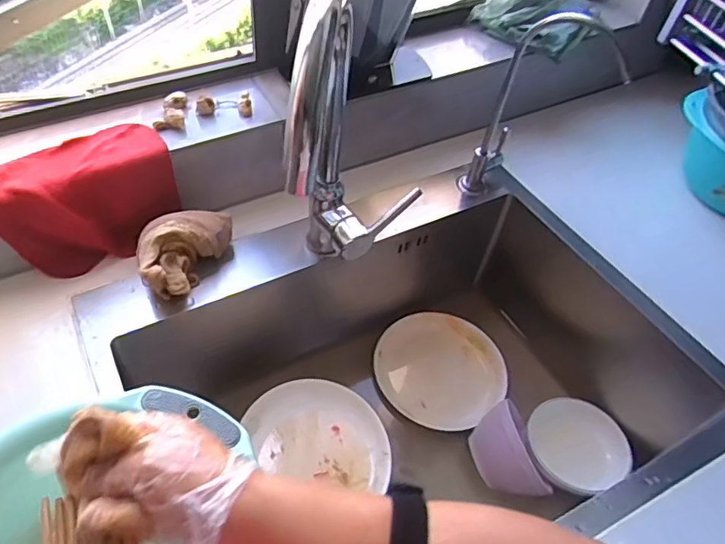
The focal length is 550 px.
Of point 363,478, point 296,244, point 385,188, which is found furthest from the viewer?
point 385,188

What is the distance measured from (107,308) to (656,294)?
3.217ft

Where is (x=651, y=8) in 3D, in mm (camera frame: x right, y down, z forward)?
(430, -396, 870)

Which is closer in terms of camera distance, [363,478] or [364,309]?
[363,478]

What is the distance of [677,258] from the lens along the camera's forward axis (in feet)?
3.217

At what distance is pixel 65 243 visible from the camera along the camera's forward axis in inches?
23.00

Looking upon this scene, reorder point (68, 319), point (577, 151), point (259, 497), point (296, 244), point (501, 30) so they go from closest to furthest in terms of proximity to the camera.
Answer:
point (259, 497), point (68, 319), point (296, 244), point (501, 30), point (577, 151)

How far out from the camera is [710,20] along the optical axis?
0.799 m

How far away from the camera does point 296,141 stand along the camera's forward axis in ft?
1.161

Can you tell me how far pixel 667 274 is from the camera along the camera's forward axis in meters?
1.035

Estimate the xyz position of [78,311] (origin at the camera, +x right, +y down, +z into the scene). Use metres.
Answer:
(-0.319, 0.044, 0.588)

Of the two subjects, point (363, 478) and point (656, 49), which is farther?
point (656, 49)

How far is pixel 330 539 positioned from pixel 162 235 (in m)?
0.380

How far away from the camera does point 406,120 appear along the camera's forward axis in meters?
0.804

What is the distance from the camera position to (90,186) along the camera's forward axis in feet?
1.849

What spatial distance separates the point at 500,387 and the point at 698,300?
438 millimetres

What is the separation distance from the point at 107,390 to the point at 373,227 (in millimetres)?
324

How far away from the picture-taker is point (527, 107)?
908 millimetres

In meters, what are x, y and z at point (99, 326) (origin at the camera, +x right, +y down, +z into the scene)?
(-0.291, 0.060, 0.582)

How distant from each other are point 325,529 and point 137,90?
0.577 m

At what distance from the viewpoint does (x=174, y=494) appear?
30.2 cm

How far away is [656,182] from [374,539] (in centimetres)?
85.3
